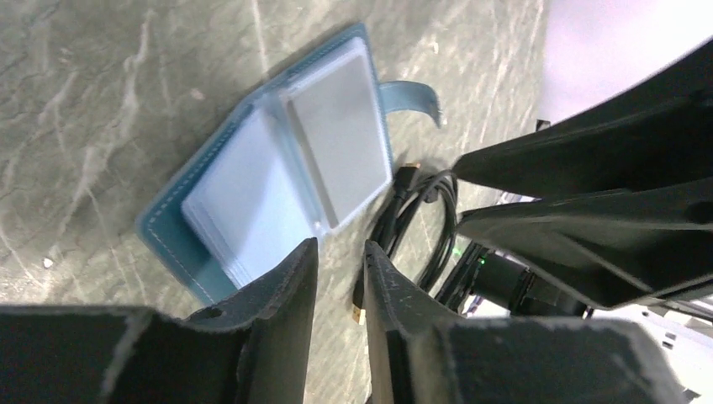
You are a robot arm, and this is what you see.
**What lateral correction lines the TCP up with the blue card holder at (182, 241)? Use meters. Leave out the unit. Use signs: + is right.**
-0.061

